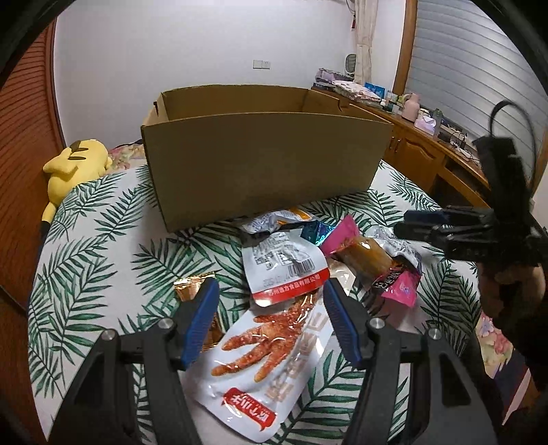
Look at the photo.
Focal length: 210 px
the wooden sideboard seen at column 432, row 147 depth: 99.9 centimetres
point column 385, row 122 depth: 24.7 centimetres
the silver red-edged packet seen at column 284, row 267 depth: 16.1 centimetres
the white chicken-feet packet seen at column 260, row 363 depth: 12.0 centimetres
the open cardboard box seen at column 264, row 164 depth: 20.6 centimetres
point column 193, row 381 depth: 10.6 centimetres
